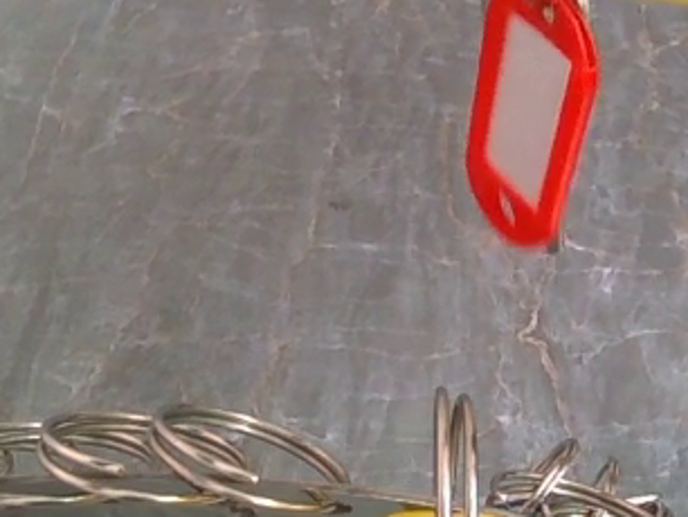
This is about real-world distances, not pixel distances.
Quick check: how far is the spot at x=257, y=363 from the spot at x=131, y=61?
About 0.163 metres
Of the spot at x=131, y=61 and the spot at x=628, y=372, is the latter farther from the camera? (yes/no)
No
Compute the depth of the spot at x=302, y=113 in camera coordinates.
About 0.382 metres
